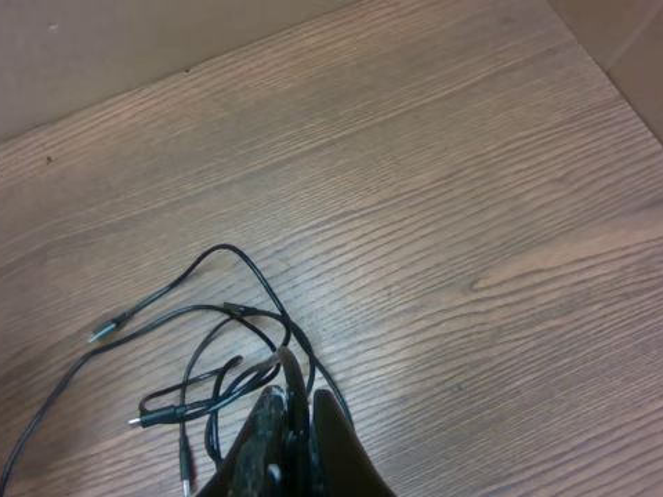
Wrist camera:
1. Depth of point (489, 65) from the viewer? Answer in a sentence.
The distance from the camera to point (489, 65) is 21.1 inches.
2. Point (370, 406): less than 8 inches from camera? Answer yes or no.
no
3. How much distance separates the camera from point (154, 349)? Answer in a sentence.
The camera depth at point (154, 349) is 17.3 inches.
